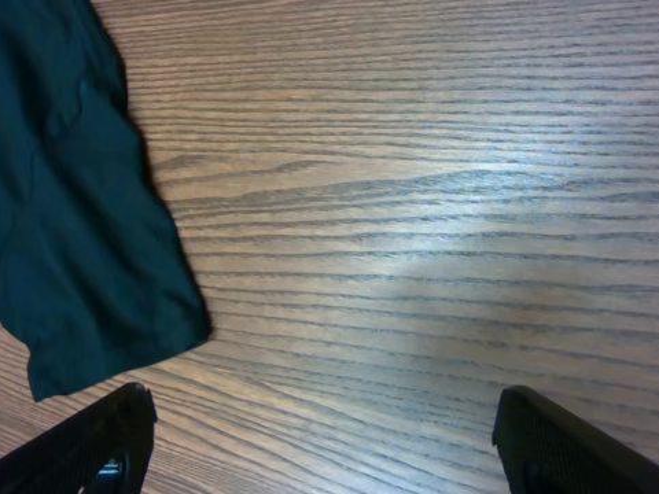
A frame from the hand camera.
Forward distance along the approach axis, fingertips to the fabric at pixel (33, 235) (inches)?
8 inches

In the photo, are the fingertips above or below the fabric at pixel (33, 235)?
below

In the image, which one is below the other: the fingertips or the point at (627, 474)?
the point at (627, 474)

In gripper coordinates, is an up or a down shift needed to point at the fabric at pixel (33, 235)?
down

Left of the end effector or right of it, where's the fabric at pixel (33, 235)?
left

